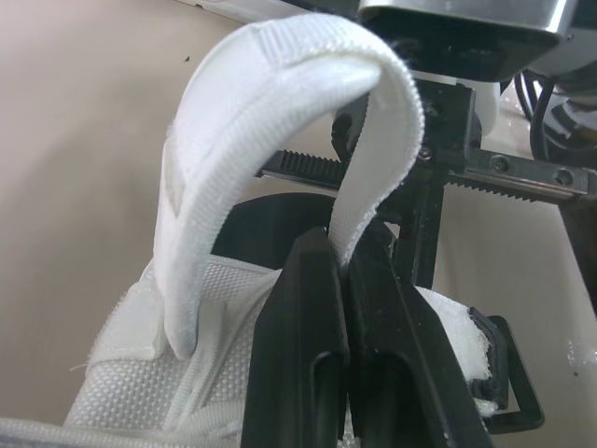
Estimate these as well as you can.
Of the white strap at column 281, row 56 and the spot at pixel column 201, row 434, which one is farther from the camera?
spot at pixel column 201, row 434

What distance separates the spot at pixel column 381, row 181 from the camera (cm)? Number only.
6.4

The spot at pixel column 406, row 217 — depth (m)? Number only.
0.125

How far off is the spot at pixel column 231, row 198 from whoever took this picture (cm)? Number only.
6.0

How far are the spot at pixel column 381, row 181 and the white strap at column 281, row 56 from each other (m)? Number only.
0.026

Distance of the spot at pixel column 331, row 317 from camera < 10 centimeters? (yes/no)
yes

